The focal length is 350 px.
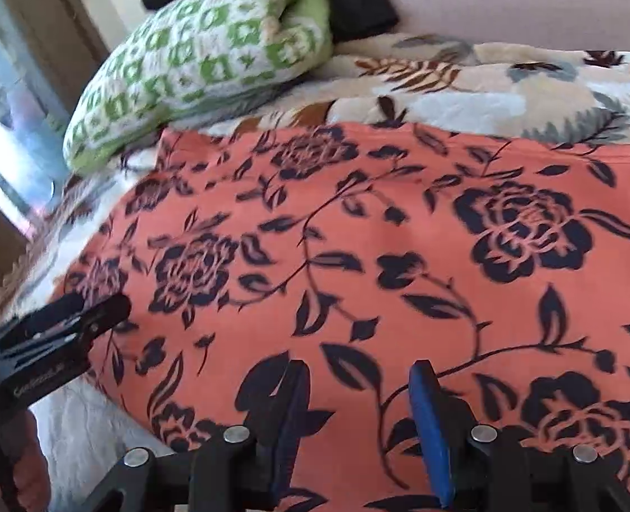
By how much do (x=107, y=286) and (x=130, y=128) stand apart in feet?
1.052

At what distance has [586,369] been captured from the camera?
0.101 meters

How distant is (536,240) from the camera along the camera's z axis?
149 millimetres

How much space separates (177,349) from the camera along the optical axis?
0.603 ft

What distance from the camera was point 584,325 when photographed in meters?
0.113

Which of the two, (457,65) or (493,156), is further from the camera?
(457,65)

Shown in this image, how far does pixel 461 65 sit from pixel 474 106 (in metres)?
0.139

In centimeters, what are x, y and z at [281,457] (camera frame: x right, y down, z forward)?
(-0.9, 4.5, 6.8)

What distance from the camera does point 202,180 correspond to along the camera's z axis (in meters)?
0.298

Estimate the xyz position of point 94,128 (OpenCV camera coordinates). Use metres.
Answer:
(-0.362, -0.208, 0.446)

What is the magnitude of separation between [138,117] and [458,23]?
0.462 meters

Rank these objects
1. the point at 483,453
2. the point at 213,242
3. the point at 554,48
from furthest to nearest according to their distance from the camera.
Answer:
the point at 554,48 > the point at 213,242 > the point at 483,453

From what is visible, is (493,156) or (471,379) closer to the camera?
(471,379)

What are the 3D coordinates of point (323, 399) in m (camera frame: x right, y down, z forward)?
(0.003, 0.061, 0.138)

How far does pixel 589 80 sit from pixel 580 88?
29 mm

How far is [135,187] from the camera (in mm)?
345

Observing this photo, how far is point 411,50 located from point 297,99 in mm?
161

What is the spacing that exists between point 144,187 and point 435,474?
379 millimetres

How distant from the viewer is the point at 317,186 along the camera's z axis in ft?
0.756

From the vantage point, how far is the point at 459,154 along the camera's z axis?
21.8 cm

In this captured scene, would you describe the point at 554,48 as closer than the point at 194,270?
No

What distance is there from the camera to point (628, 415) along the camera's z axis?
79 millimetres

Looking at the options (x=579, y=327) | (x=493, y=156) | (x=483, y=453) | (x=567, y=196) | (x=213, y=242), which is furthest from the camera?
(x=213, y=242)
